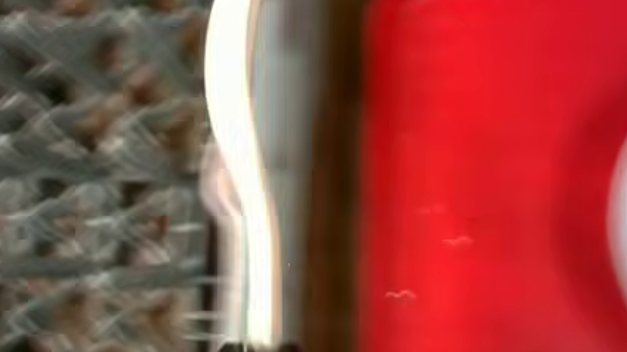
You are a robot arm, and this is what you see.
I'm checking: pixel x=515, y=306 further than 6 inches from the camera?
yes
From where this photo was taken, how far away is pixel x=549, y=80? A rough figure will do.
10 inches
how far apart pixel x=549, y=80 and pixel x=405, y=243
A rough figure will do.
4 inches
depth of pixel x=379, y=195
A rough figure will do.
10 inches
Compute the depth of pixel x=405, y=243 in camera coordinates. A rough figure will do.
10 inches
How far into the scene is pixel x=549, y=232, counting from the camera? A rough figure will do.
10 inches
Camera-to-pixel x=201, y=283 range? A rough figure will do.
10 inches
